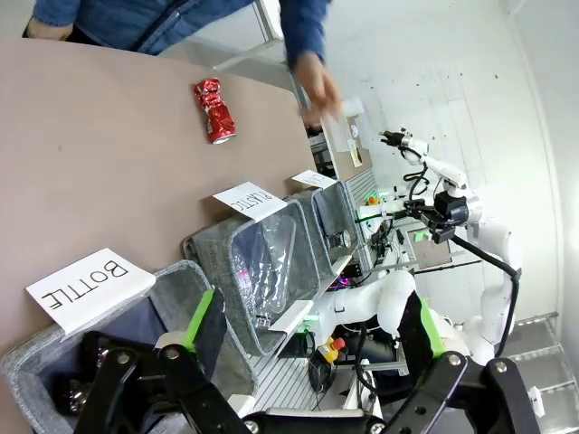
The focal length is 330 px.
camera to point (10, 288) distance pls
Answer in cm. About 26.2 centimetres.
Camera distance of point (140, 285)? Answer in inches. Estimated at 13.4 inches.
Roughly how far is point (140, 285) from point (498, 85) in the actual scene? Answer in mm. That's roughly 3609 millimetres.
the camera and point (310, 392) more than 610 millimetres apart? Yes.
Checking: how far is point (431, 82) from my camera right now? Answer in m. I'd estimate 2.974 metres.
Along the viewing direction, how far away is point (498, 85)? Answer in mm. 2688 millimetres or so.
